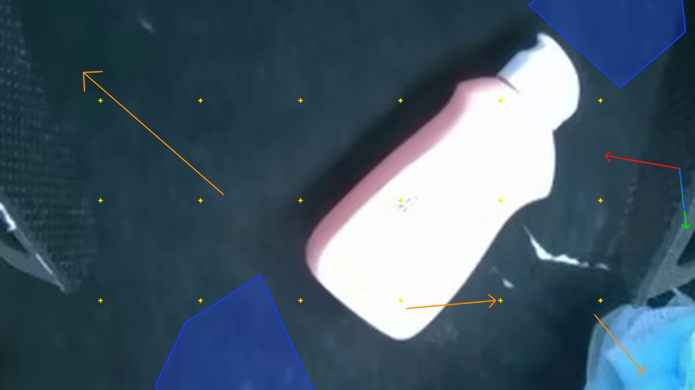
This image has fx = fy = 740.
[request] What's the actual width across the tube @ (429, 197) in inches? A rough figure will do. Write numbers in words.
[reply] two inches
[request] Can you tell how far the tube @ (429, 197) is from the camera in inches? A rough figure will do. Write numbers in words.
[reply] ten inches
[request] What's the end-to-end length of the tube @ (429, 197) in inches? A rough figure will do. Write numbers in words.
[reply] five inches
